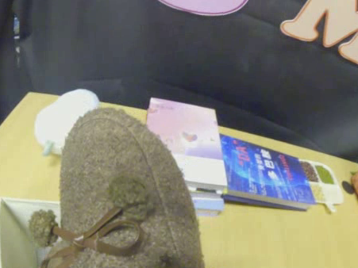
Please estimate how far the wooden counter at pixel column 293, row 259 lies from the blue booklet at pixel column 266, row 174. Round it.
Roughly 9 inches
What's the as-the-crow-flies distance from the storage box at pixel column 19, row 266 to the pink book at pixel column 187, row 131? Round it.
Roughly 17 inches
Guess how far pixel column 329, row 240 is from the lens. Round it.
Roughly 20 inches
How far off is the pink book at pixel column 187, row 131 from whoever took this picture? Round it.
Roughly 23 inches
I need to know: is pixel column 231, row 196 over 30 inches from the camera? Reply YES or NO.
NO
